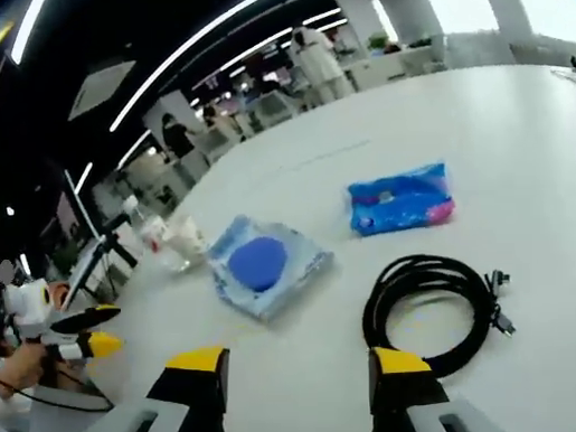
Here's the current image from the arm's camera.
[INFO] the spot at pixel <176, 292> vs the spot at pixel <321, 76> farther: spot at pixel <321, 76>
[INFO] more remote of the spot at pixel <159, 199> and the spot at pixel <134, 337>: spot at pixel <159, 199>
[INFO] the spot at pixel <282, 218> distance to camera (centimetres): 39
